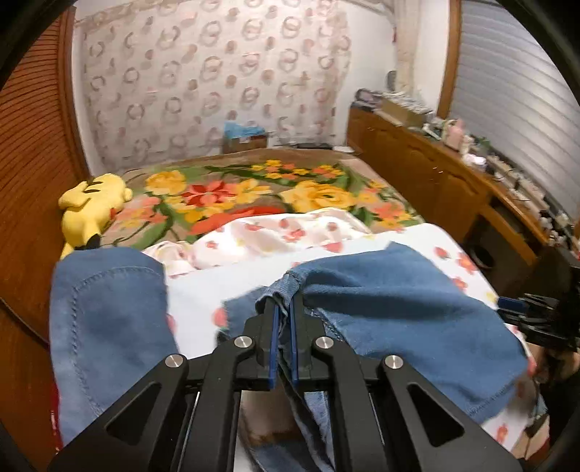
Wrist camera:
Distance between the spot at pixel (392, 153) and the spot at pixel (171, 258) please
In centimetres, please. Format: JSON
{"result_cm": 166.7}

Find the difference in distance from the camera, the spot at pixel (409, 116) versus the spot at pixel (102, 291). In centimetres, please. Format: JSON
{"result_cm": 111.3}

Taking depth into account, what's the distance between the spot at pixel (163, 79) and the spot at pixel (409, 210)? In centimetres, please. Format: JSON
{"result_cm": 182.9}

